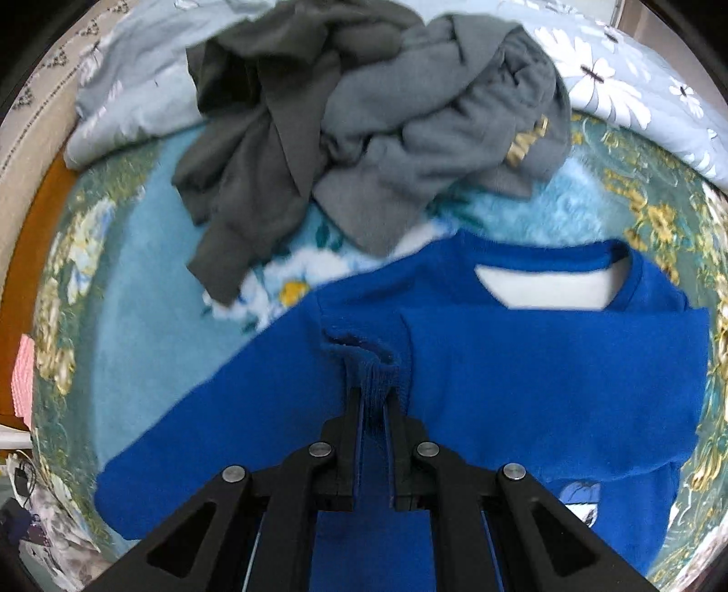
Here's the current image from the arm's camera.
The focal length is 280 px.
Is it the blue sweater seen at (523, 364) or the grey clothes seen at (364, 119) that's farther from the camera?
The grey clothes
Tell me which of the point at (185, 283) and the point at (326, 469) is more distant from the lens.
The point at (185, 283)
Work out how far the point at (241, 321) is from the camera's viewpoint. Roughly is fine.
20 centimeters
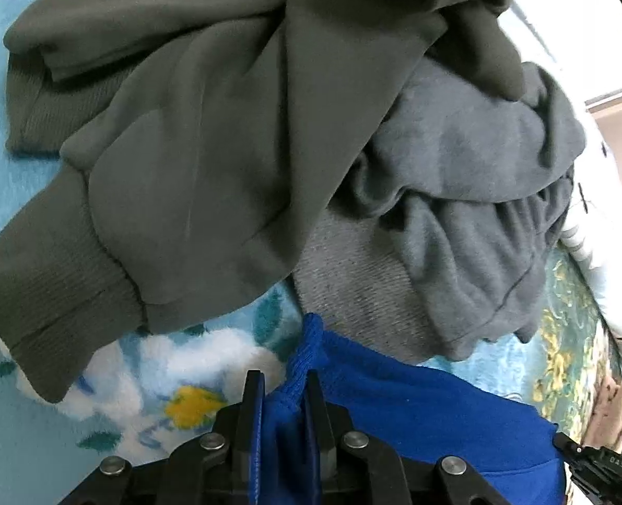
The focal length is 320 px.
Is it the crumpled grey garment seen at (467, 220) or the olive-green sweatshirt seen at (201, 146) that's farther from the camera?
The crumpled grey garment
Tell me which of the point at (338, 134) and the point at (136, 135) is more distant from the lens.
The point at (338, 134)
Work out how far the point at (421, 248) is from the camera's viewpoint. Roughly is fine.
14 centimeters
